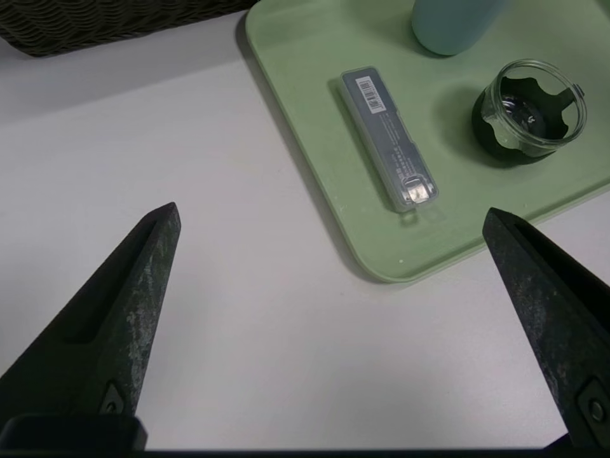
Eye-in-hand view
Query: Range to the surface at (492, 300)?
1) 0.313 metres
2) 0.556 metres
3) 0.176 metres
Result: 1
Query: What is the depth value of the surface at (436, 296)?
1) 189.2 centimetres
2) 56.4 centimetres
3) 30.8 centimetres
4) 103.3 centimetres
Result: 3
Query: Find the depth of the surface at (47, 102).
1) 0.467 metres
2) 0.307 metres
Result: 2
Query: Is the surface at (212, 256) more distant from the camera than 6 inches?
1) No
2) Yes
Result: 2
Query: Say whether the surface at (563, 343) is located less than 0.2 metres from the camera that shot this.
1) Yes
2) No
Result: 1
